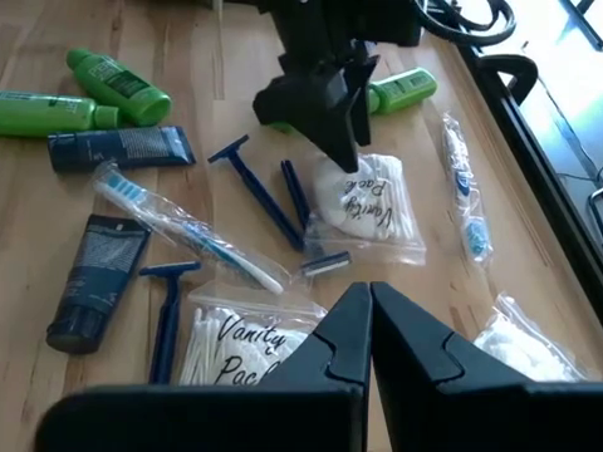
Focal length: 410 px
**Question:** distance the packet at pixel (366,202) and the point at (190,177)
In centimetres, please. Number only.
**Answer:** 14.8

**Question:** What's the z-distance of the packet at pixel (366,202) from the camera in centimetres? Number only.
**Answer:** 33.0

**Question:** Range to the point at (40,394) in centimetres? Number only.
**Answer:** 24.9

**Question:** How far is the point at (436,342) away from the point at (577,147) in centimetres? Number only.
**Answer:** 222.5

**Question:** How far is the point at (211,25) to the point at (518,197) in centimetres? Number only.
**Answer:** 38.3

